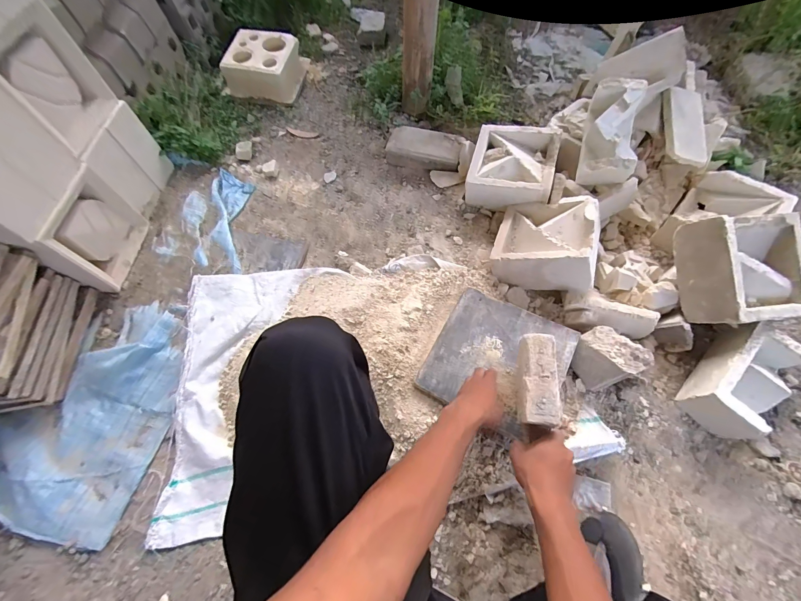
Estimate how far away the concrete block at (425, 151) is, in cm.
96.6
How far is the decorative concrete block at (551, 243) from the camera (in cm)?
77.5
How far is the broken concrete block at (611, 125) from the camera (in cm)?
78.0
